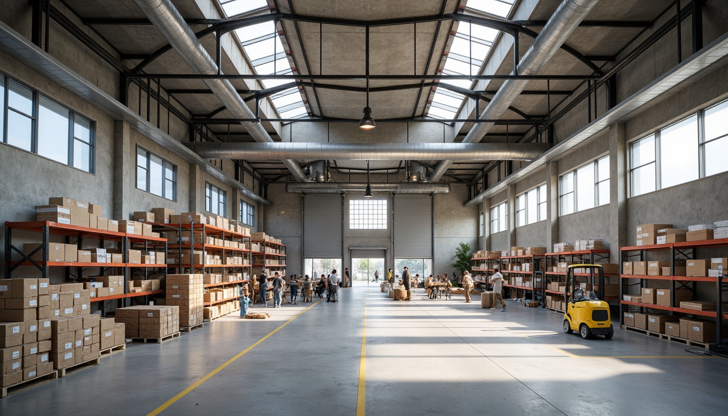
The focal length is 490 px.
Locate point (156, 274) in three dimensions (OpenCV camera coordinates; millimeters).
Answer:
(-7581, 2422, 17875)

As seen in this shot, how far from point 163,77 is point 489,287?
24687 mm

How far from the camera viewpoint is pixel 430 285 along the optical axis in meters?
28.5

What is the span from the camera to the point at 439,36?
16.3m

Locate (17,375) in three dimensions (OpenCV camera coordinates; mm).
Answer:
(-5537, 2675, 7816)

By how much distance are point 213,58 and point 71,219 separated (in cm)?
792

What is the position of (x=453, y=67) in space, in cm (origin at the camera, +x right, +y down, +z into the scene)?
(353, -556, 1939)

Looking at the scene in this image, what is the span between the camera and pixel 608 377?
8.64 m

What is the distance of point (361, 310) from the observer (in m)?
21.6

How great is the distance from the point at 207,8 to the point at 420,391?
11.6 metres

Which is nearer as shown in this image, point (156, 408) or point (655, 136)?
point (156, 408)

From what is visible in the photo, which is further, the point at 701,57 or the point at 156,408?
the point at 701,57

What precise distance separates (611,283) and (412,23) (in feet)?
38.4

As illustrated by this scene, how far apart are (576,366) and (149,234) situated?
12.5 m

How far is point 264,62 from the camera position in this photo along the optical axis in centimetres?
1855

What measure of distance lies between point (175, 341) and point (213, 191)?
50.0 ft

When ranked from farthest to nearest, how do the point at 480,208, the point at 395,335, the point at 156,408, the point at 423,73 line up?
the point at 480,208, the point at 423,73, the point at 395,335, the point at 156,408

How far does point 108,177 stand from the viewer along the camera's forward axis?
50.8 feet

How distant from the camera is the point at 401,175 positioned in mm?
39781

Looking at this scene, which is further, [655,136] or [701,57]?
[655,136]

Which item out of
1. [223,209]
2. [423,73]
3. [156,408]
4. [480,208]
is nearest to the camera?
[156,408]

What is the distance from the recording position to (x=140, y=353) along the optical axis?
1120 cm

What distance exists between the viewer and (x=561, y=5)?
10.6 metres
